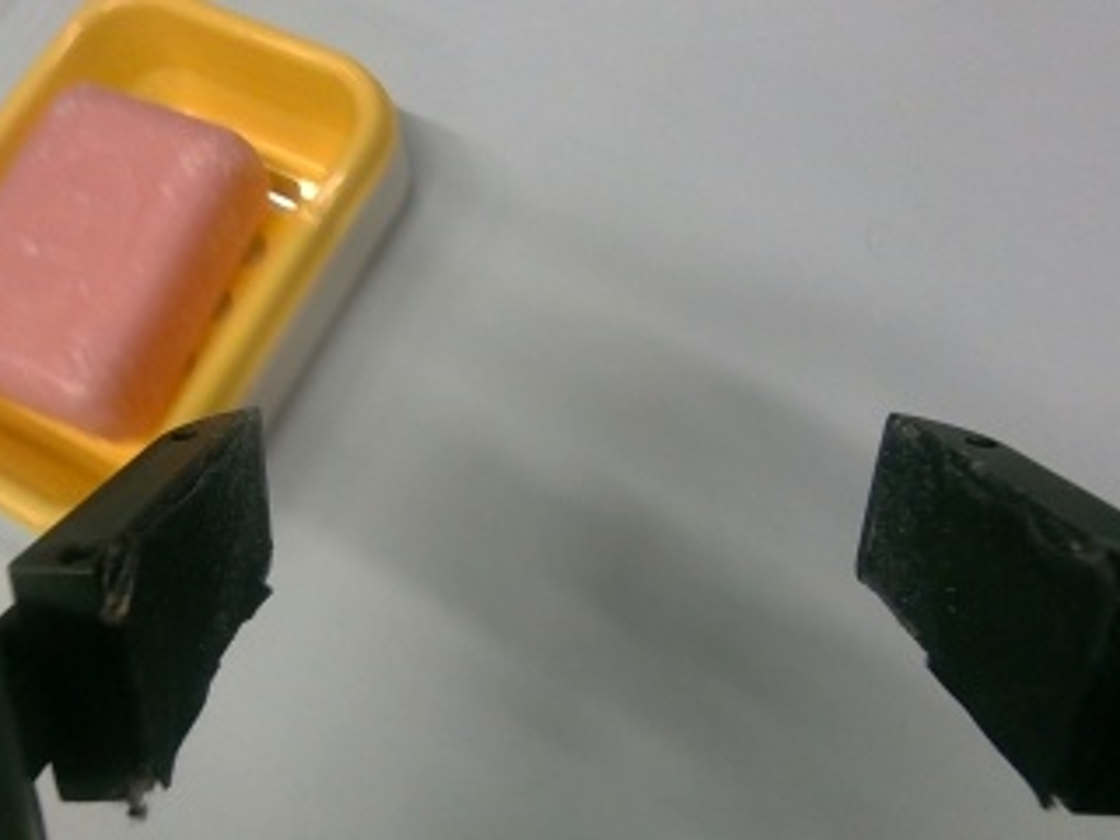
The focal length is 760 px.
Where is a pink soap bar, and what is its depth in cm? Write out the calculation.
Position in the image: (92, 257)
Edges: (21, 404), (168, 110)
Apparent size = sqrt((168 - 21)^2 + (404 - 110)^2) = 329 px
Actual size: about 7.5 cm
Depth = focal length * actual size / apparent size = 760 * 7.5 / 329 = 17.3 cm
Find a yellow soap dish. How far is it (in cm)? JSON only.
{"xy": [323, 96], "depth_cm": 18.8}
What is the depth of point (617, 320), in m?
0.197
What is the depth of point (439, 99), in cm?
22.0
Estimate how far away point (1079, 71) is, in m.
0.208
